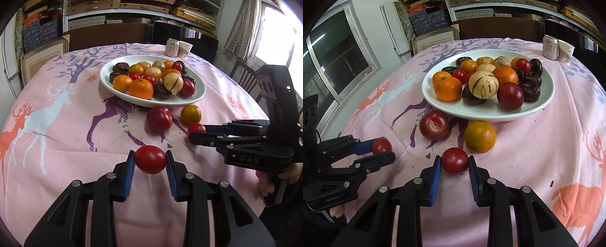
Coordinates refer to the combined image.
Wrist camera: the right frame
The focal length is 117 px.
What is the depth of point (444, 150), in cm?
15.3
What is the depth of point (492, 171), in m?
0.12
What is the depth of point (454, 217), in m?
0.10
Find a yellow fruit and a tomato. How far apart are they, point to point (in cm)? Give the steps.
Yellow fruit: at (479, 137), depth ~ 12.1 cm
Tomato: at (455, 161), depth ~ 10.9 cm
Offset across the image ~ 3.4 cm
Depth offset = 12.1 - 10.9 = 1.2 cm
Total distance = sqrt(offset across the image**2 + depth offset**2) = sqrt(3.4**2 + 1.2**2) = 3.6 cm
